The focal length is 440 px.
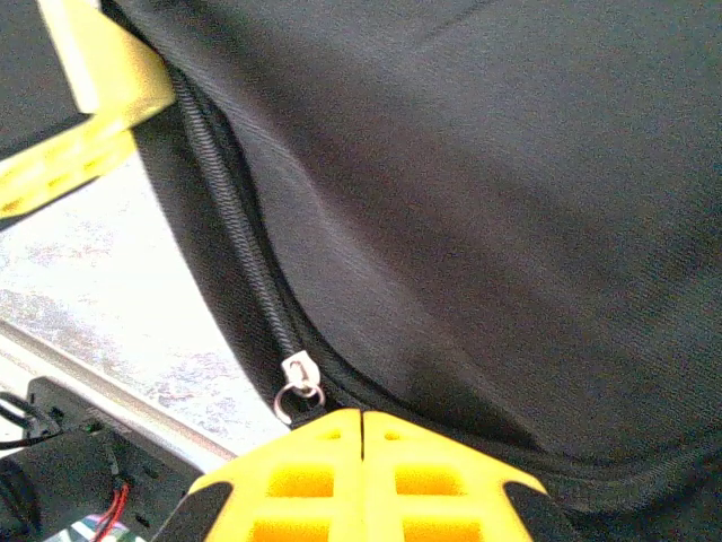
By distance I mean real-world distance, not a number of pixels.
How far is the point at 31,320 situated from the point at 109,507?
0.589 ft

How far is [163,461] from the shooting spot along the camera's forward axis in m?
0.311

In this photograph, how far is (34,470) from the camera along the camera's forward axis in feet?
0.912

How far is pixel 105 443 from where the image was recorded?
0.325 m

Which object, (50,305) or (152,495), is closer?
(152,495)

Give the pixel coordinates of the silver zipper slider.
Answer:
(299,374)

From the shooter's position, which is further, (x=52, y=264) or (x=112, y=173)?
(x=52, y=264)

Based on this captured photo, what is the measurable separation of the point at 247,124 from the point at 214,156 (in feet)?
0.047

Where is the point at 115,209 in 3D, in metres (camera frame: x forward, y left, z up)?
(0.330, 0.188, 0.044)

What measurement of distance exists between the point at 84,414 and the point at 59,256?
0.427ft

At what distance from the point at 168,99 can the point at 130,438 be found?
0.283m

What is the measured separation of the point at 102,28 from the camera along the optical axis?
0.119 meters

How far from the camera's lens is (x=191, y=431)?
30.9 cm

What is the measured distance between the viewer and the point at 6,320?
401mm

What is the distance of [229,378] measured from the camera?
29.1 cm

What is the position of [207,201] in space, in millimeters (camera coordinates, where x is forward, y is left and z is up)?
(137, 49, 20)

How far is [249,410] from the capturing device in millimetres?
285

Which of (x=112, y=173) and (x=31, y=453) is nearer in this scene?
(x=31, y=453)
